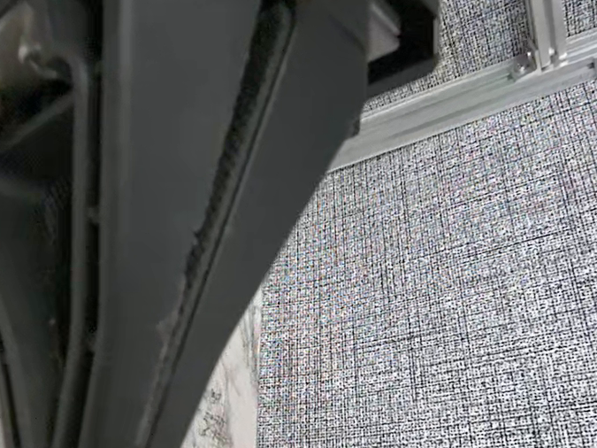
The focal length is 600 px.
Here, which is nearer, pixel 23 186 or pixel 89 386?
pixel 89 386

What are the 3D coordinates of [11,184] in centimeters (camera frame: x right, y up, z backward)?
(-5.0, 0.6, -10.0)

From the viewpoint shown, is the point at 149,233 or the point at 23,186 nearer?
the point at 149,233

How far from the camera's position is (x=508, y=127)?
2.671ft

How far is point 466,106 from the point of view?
84.2 centimetres

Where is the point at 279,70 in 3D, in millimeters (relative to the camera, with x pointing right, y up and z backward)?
(-3, 19, -84)

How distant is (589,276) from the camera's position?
0.667m

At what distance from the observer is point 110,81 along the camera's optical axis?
6.8 cm

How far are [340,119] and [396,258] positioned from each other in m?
0.696

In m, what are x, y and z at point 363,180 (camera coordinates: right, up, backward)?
(0.085, 0.052, -0.869)

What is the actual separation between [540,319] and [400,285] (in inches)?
6.43

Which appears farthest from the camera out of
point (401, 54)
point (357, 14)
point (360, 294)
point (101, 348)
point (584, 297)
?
point (360, 294)

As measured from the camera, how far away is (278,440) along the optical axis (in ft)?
2.297

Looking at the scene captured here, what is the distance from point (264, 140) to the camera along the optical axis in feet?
0.273

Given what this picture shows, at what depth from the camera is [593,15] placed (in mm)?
792

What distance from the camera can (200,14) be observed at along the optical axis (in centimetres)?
7.4

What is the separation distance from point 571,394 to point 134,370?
0.624m

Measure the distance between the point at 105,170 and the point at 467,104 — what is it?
0.819m

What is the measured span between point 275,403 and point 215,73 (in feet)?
2.274

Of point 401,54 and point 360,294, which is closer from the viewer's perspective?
point 401,54

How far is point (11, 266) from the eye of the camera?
0.093 metres

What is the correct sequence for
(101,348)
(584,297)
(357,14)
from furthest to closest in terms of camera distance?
(584,297) > (357,14) > (101,348)
